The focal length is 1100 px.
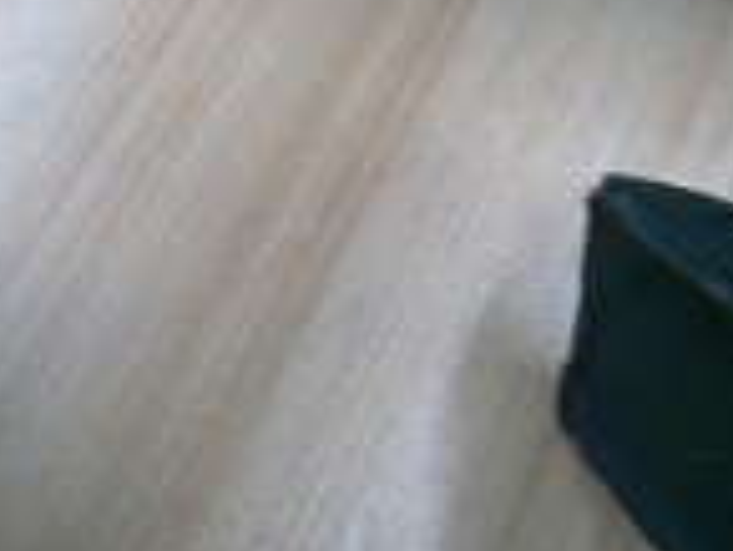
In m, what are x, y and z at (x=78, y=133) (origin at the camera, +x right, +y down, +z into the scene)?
(-0.031, -0.015, 0.114)

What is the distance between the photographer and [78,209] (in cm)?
11.0

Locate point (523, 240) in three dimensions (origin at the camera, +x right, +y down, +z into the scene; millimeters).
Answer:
(15, -4, 117)

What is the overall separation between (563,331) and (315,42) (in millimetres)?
41

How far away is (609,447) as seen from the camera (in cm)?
10.0

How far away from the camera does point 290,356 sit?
107 millimetres

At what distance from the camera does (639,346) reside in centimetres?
9.1

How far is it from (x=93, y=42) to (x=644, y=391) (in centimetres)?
6.8

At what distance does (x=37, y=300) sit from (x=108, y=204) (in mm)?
13

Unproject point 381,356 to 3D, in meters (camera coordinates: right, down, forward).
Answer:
(0.001, 0.008, 0.109)

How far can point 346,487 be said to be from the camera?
0.103 m

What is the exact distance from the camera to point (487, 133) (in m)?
0.122

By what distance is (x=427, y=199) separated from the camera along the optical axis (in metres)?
0.117

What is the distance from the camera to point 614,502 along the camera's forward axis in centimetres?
10.6

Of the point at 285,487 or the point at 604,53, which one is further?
the point at 604,53

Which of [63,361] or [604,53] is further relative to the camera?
[604,53]

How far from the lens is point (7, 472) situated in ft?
0.321

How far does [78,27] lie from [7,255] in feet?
0.095

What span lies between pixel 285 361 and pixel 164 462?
15 millimetres

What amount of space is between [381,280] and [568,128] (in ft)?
0.091
